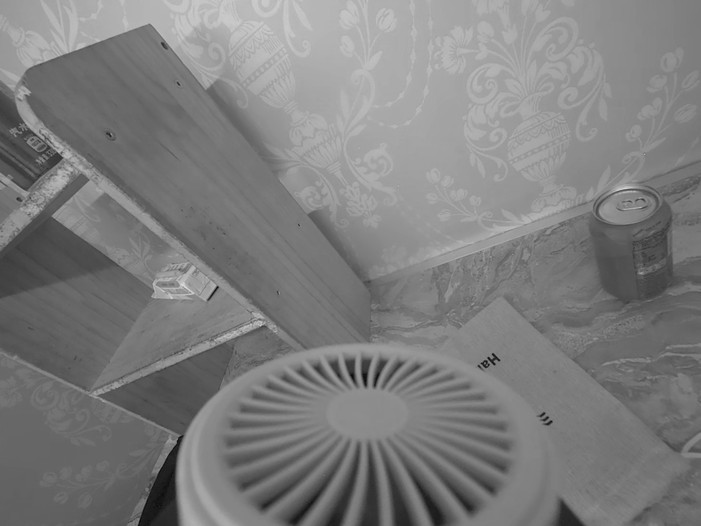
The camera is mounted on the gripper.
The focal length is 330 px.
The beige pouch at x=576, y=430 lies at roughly 0.33 m from the camera.
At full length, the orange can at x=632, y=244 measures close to 0.12 m.
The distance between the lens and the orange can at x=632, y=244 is 0.31 m.
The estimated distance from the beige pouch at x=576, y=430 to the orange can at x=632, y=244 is 0.18 m.
